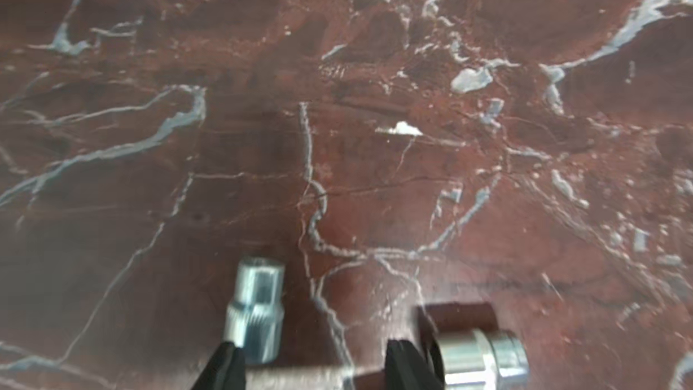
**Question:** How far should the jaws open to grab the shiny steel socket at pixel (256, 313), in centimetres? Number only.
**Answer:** 1.6

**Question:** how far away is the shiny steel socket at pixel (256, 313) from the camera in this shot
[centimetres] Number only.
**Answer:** 10.6

